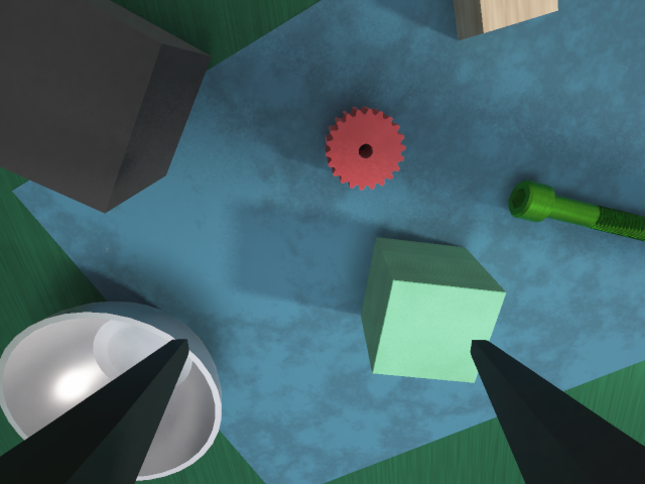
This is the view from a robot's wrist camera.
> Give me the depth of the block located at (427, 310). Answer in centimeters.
16.4
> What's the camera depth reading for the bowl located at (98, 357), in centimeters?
22.3
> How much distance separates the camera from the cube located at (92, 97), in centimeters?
11.9
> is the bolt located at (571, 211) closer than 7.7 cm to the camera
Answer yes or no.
no
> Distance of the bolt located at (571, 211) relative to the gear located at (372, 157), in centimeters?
10.1
